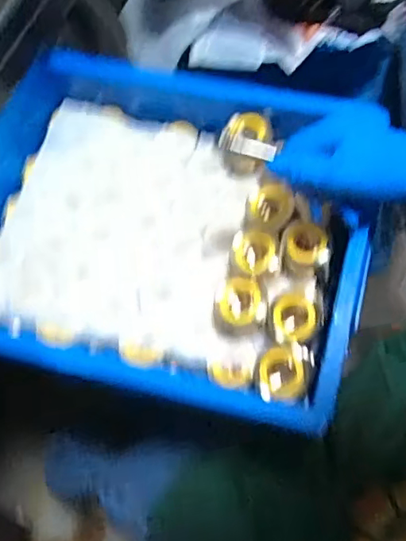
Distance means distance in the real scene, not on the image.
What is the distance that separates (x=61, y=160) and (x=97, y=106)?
62 millimetres

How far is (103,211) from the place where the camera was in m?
0.508

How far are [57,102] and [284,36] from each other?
277 mm

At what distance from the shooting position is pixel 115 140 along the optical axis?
524 millimetres

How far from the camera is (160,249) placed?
48.6 cm

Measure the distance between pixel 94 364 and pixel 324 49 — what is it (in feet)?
1.465

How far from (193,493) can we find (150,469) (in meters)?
0.050

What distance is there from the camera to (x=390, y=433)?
1.586 feet

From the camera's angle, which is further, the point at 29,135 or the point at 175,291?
the point at 29,135

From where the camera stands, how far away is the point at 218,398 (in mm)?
389

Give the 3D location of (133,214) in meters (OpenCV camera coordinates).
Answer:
(-0.062, -0.052, 0.502)

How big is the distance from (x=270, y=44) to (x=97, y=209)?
0.974 ft

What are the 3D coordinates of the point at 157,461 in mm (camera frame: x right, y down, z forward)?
(-42, 188, 567)

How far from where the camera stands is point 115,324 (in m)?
0.464

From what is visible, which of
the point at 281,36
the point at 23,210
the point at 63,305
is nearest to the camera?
the point at 63,305

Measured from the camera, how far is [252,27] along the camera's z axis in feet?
2.051

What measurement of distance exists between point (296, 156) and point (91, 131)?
0.249 m

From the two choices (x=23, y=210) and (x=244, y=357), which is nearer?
(x=244, y=357)

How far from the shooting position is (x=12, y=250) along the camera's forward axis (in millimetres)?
507

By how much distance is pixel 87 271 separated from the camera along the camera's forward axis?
0.487 metres

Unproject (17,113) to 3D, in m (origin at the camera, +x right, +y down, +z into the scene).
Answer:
(-0.167, -0.145, 0.513)

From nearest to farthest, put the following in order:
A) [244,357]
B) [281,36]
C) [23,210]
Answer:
[244,357] < [23,210] < [281,36]

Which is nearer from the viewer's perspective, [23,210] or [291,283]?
[291,283]
